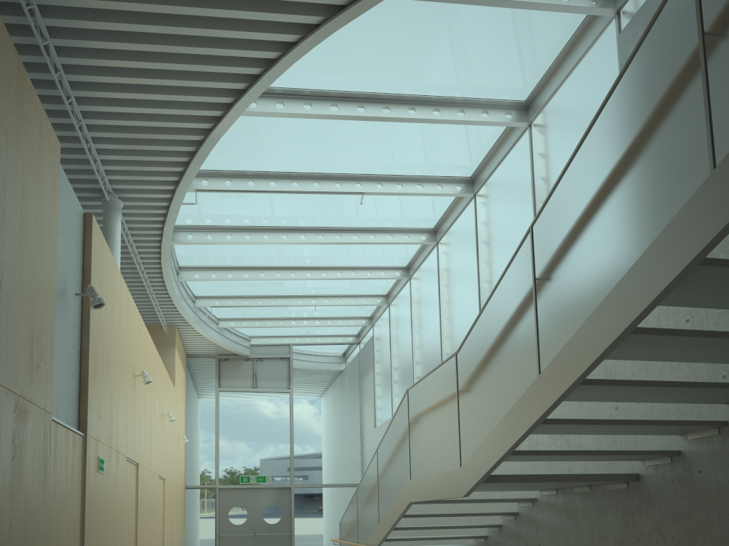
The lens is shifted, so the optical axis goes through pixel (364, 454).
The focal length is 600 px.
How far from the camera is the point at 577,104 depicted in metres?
6.23

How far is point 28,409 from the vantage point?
3.86 m

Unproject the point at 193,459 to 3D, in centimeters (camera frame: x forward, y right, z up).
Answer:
(1592, -451, -15)

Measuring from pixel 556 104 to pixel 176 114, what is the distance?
405 centimetres

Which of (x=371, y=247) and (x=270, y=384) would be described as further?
(x=270, y=384)

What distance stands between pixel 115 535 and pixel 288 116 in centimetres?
498

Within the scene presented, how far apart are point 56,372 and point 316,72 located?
4166 millimetres

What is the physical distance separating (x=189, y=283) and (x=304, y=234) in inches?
128

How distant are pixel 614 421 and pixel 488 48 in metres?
4.47

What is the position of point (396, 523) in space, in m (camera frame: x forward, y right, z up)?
(7.23, 0.38, -0.84)

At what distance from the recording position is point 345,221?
9883mm

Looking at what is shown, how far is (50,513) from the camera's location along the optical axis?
4.42 m

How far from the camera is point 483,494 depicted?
853cm

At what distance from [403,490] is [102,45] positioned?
16.3ft

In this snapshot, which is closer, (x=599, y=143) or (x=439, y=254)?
(x=599, y=143)

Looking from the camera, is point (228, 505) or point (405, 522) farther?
point (228, 505)

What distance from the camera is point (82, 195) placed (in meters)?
7.43

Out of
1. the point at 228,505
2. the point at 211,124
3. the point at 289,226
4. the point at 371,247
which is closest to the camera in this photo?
the point at 211,124

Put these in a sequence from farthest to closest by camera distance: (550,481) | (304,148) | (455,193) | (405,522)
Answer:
(405,522)
(455,193)
(304,148)
(550,481)

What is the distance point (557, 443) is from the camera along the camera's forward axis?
656 cm

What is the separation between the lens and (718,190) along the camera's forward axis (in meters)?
2.36

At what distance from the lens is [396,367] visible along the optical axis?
13291 millimetres

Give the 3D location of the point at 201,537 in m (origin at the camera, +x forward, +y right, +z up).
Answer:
(15.76, -4.24, -2.19)
